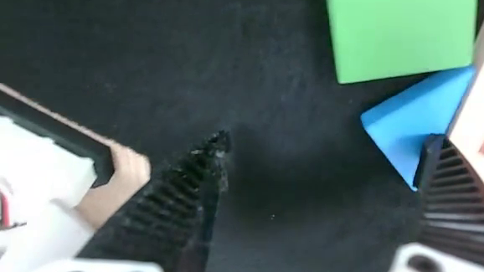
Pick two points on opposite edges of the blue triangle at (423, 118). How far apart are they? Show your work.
Physical size ≈ 2.0 cm
Edges: (387, 99), (447, 130)
Size in the image = √((447 − 387)² + (130 − 99)²) = 68 px
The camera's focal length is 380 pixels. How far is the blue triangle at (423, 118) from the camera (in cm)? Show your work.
Depth = focal length × physical size ÷ size in the image = 380 × 2.0 ÷ 68 = 11.2 cm
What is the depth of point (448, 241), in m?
0.08
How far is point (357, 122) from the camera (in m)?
0.13
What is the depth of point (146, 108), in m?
0.13
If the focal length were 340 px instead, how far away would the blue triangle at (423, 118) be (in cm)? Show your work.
Depth = focal length × physical size ÷ size in the image = 340 × 2.0 ÷ 68 = 10.0 cm
